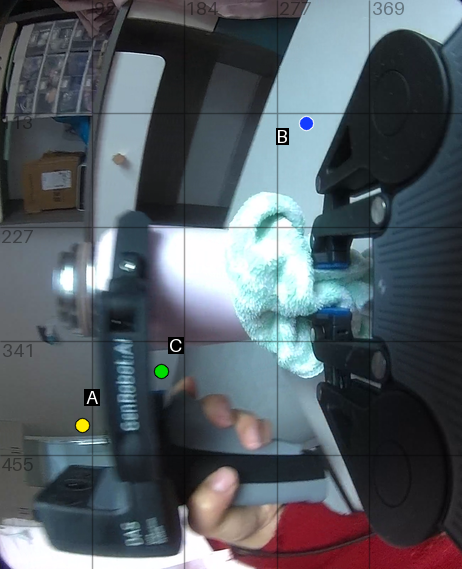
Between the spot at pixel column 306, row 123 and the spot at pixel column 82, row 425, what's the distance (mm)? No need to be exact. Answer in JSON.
{"answer_mm": 3625}
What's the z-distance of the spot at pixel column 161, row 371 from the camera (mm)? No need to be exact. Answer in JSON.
{"answer_mm": 2572}
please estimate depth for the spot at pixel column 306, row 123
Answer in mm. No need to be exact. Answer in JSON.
{"answer_mm": 231}
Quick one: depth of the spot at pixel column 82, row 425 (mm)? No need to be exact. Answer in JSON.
{"answer_mm": 2530}
